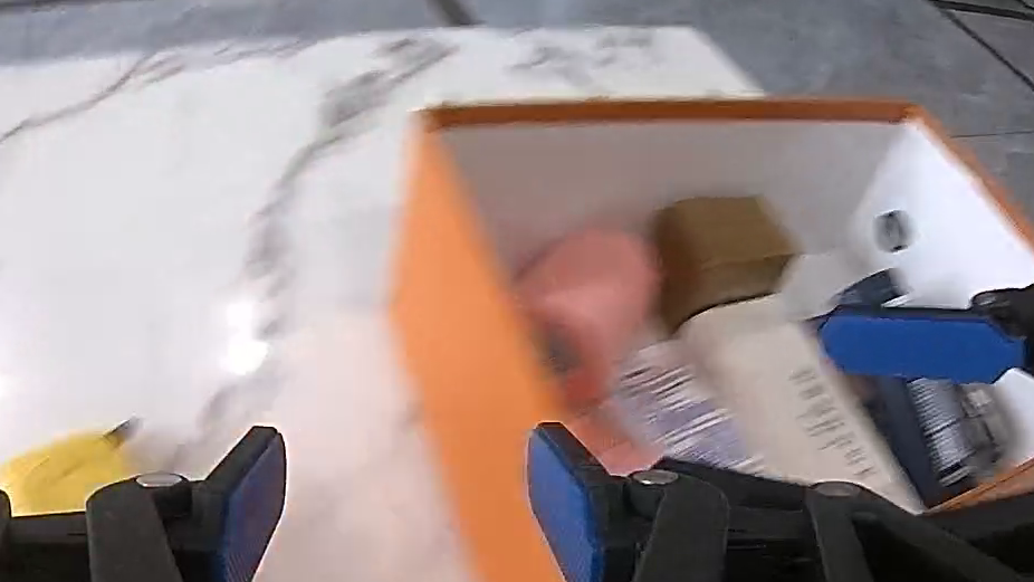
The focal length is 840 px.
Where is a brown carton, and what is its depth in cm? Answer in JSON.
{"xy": [724, 242], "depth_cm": 38.0}
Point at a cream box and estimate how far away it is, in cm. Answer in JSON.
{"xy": [797, 381], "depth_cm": 35.8}
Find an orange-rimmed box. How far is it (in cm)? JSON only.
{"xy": [673, 111], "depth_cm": 35.8}
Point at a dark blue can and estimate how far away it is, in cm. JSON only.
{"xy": [949, 409], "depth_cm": 31.8}
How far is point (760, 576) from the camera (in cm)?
9.0
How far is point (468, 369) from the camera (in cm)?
28.4
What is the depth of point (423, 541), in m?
0.314
